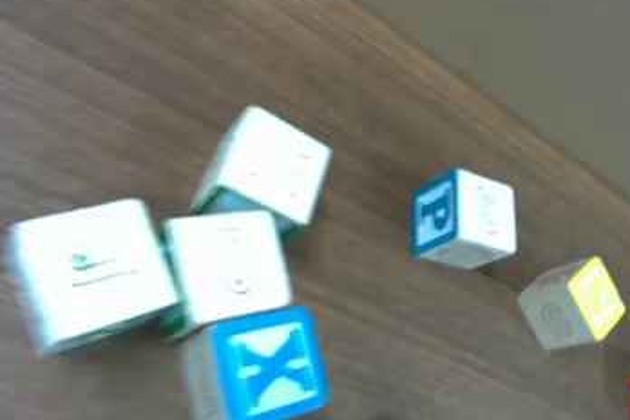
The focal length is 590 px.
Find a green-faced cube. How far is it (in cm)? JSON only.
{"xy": [268, 165], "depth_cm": 18.3}
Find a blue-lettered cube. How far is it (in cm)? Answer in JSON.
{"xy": [252, 357], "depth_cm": 16.2}
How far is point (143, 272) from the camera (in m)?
0.15
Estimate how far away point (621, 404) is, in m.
0.30
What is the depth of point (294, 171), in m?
0.19
